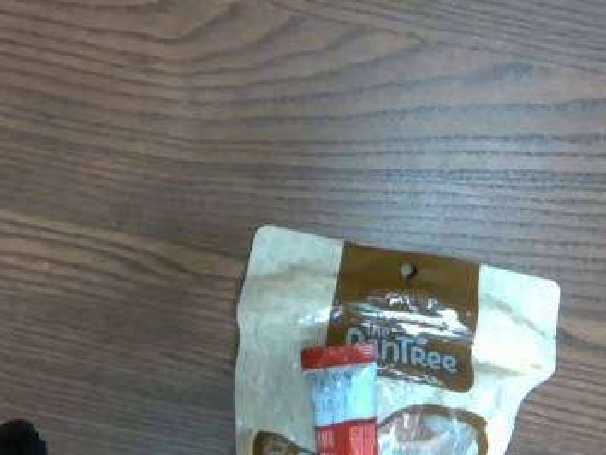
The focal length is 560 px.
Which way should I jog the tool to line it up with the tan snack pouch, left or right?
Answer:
Right.
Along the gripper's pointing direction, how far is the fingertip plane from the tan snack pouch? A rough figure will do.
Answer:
6 in.
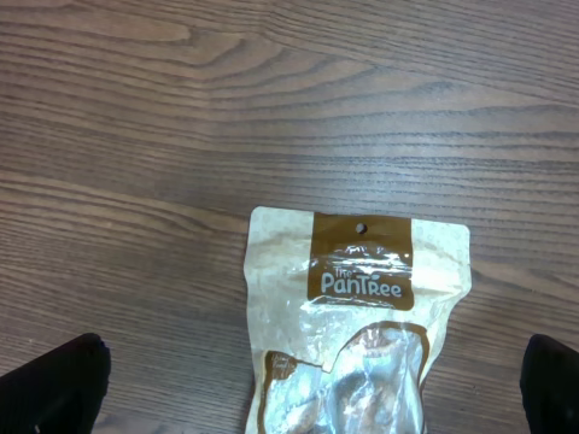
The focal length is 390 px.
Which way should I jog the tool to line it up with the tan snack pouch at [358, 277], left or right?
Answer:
Right.
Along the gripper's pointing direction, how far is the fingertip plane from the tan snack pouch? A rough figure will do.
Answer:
6 in.
